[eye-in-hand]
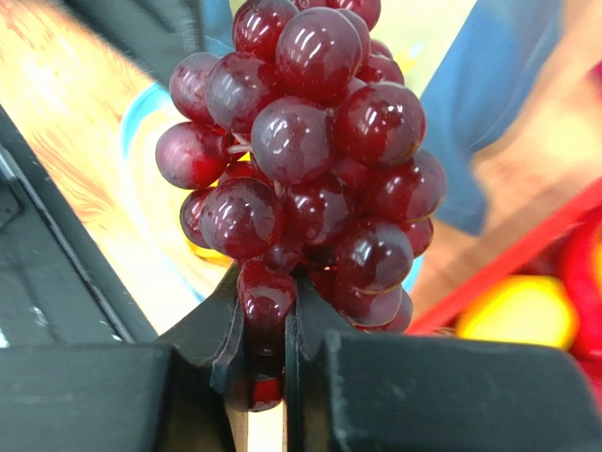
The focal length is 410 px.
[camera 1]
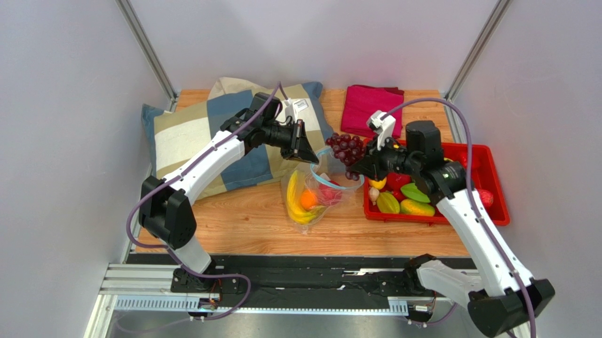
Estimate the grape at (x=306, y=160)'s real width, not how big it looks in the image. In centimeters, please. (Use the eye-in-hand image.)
1.9 cm.
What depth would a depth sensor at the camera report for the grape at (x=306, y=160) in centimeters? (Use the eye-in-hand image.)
9.5 cm.
